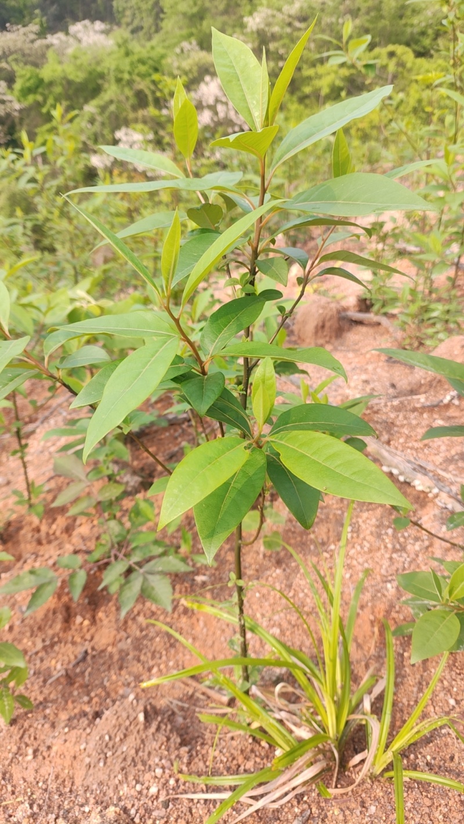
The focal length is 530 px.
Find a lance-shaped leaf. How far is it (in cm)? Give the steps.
Pixel: (180, 185)
Opposite edges: (68, 193), (240, 178)
Apparent span = sqrt((240 - 68)^2 + (193 - 178)^2) = 173 px
True span ≈ 12.9 cm
Distance = focal length * true span / apparent span = 530 * 12.9 / 173 = 39.5 cm
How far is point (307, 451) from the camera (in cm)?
35.9
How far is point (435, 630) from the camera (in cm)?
47.1
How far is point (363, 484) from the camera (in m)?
0.32
